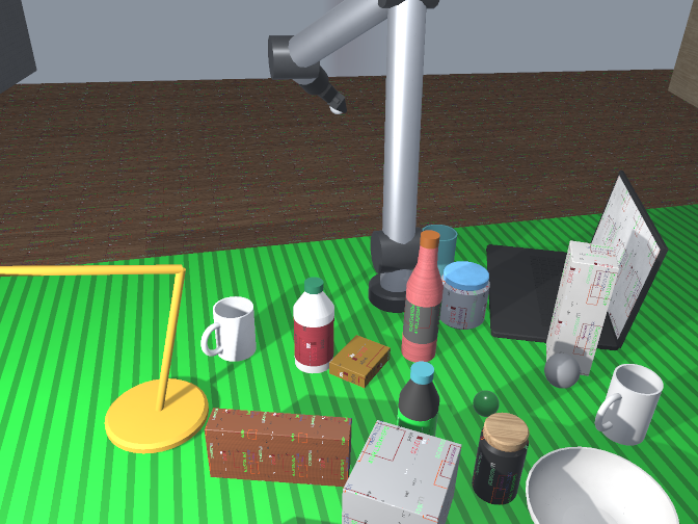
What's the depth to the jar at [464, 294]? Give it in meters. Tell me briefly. 1.092 m, roughly.
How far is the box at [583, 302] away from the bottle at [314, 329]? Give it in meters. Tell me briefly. Just about 0.427 m.
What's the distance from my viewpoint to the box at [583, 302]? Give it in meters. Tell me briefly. I'd estimate 0.964 m.
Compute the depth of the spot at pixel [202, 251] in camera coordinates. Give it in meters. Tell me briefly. Roughly 2.708 m.
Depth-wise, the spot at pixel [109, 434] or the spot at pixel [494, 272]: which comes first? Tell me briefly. It's the spot at pixel [109, 434].
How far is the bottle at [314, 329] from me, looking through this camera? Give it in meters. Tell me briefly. It's about 0.981 m away.
